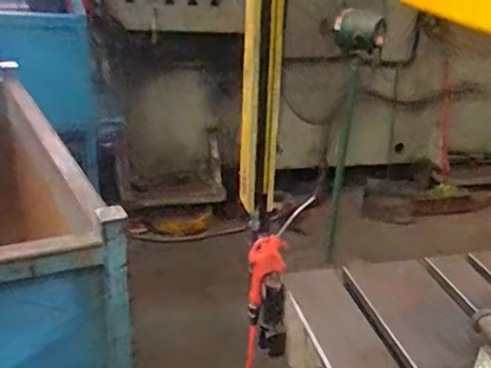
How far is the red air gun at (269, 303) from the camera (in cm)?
105.7
